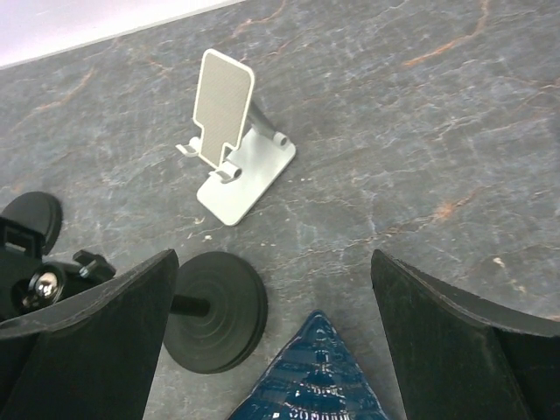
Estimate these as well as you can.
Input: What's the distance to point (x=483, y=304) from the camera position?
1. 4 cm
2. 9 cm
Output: 2. 9 cm
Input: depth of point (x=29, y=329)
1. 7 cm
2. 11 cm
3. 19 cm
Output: 1. 7 cm
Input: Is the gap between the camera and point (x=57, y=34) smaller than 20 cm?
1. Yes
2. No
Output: 2. No
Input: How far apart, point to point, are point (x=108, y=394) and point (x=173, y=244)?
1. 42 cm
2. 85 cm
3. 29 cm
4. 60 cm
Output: 3. 29 cm
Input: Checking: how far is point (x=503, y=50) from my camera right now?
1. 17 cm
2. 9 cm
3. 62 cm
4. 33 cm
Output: 4. 33 cm
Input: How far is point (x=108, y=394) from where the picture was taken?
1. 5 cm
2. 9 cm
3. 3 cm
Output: 2. 9 cm
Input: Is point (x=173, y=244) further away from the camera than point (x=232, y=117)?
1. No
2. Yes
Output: 2. Yes
